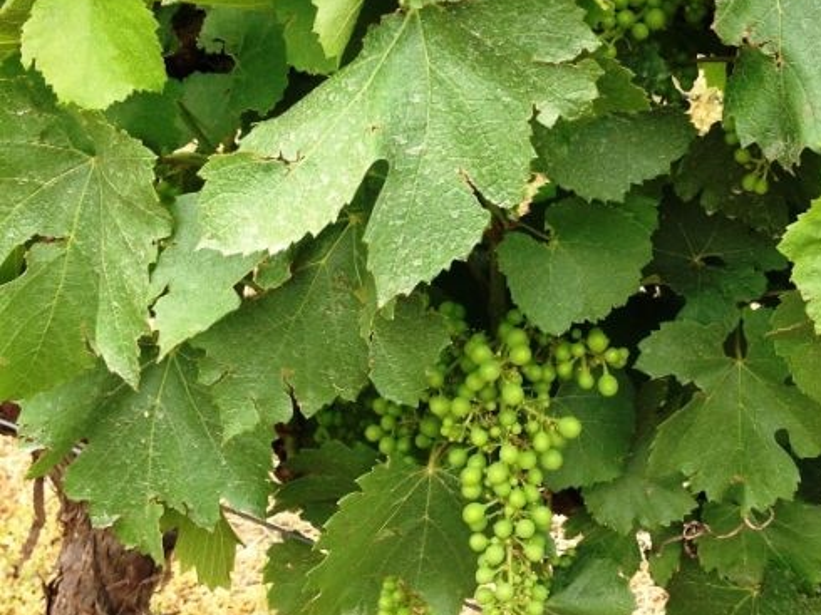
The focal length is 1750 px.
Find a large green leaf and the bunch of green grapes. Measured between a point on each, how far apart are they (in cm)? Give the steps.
Large green leaf: at (149, 449), depth ≈ 88.2 cm
Bunch of green grapes: at (496, 444), depth ≈ 87.6 cm
Difference across the image ≈ 17.6 cm
Depth difference = 88.2 - 87.6 = 0.6 cm
Straight-line distance = sqrt(difference across the image^2 + depth difference^2) = sqrt(17.6^2 + 0.6^2) = 17.6 cm
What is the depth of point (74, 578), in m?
1.203
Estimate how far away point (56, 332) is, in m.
0.816
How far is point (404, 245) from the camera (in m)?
0.714
